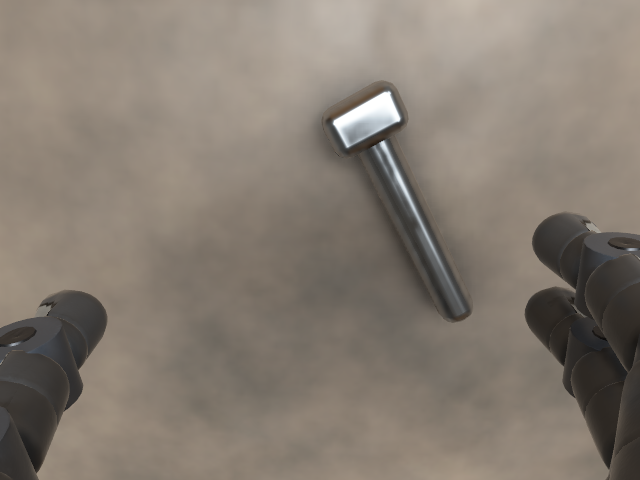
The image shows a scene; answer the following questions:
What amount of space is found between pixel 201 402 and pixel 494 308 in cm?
17.2

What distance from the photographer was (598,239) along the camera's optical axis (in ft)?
0.330

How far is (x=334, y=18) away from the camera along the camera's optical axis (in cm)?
18.4

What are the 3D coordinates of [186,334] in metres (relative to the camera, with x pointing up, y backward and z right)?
(-0.051, -0.240, -0.072)

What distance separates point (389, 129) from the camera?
7.05 inches

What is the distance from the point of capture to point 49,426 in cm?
8.7

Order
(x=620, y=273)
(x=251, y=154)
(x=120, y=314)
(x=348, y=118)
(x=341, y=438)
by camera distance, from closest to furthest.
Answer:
(x=620, y=273) → (x=348, y=118) → (x=251, y=154) → (x=120, y=314) → (x=341, y=438)

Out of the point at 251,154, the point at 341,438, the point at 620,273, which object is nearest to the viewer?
the point at 620,273

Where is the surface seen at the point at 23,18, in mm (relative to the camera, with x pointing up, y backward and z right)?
(92, -184, -123)

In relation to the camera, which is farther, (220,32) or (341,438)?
(341,438)

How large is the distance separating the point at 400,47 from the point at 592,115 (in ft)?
0.301

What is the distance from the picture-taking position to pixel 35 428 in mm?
83

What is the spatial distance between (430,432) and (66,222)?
0.231m

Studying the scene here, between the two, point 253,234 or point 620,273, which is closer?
point 620,273

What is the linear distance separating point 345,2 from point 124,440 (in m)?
0.267

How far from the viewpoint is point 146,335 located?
240 millimetres

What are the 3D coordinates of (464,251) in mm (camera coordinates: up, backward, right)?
(-6, -222, 72)

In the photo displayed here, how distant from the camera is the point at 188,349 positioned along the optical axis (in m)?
0.243

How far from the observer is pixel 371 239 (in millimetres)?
219

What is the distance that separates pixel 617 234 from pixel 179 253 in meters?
0.184

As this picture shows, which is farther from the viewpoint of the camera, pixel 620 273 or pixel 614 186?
pixel 614 186

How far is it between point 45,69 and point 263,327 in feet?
0.514

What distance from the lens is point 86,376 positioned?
250 millimetres
